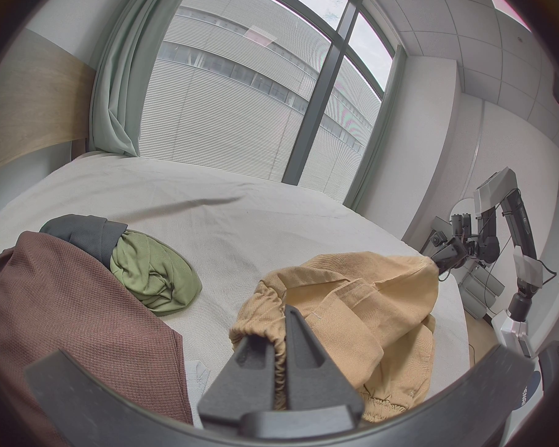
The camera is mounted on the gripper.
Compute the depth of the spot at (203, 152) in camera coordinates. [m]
~1.008 m
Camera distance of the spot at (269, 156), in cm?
~134.0 cm
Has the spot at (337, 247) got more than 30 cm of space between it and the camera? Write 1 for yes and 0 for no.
1
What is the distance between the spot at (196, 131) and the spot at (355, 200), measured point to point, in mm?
~1947 mm
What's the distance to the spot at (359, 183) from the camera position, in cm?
~191.5 cm
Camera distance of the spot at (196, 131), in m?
~0.911 m
